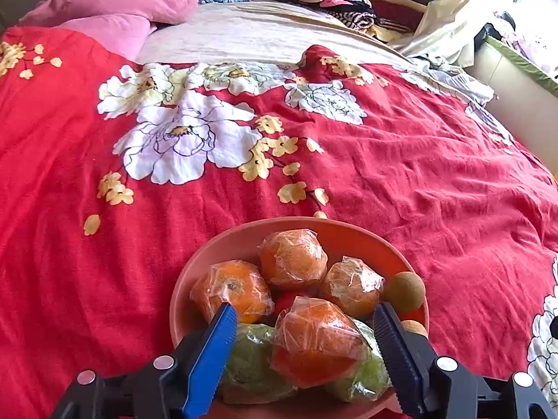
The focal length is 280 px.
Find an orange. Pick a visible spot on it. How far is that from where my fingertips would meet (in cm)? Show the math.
Where the fingertips would meet: pixel (302, 314), depth ≈ 13.1 cm
Orange: pixel (234, 281), depth ≈ 14.8 cm
Ahead = object depth - fingertip depth = 14.8 - 13.1 = 1.7 cm
Right of the fingertips ≈ -3.7 cm
Down from the fingertips ≈ -1.3 cm
Distance = sqrt(ahead^2 + right^2 + down^2) = sqrt(1.7^2 + (-3.7)^2 + (-1.3)^2) = 4.3 cm
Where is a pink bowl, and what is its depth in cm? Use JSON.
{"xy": [310, 416], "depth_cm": 12.7}
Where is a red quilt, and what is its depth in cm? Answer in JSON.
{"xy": [88, 169], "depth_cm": 19.6}
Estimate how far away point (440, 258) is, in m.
0.208
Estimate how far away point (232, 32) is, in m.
0.588
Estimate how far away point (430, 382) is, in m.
0.067
